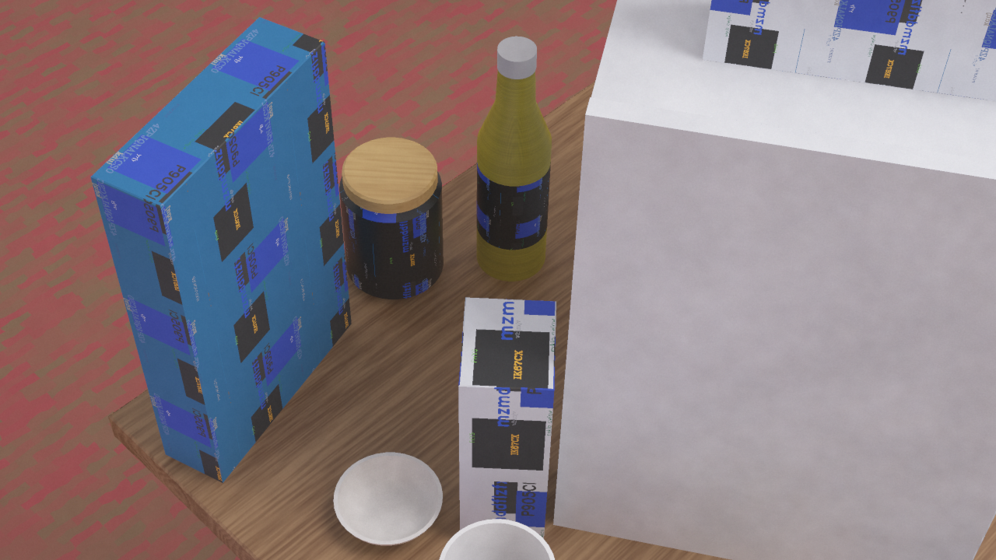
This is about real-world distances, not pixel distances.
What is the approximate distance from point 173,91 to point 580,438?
1.96 metres

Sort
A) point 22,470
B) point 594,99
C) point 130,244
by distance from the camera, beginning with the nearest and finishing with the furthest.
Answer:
point 594,99 → point 130,244 → point 22,470

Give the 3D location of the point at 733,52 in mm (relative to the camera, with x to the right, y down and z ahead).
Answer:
(131, -126, 818)

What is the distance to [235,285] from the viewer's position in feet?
3.35

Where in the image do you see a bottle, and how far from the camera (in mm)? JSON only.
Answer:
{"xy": [513, 169], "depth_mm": 1164}

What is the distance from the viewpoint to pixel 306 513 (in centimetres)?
110.6

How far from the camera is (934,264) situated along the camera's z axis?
2.690 feet

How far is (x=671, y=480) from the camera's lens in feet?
3.37

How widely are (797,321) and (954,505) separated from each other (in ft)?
0.67

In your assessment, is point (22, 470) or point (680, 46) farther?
point (22, 470)

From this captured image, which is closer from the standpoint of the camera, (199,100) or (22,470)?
(199,100)

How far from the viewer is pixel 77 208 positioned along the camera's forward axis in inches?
101.94

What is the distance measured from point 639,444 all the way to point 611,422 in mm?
28

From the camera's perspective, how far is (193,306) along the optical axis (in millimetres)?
979

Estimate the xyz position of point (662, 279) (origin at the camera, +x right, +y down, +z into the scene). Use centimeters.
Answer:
(9.8, 0.0, 87.8)

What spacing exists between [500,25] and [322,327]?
6.075 feet

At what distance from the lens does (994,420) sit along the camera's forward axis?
0.91 m

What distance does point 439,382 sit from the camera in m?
1.19
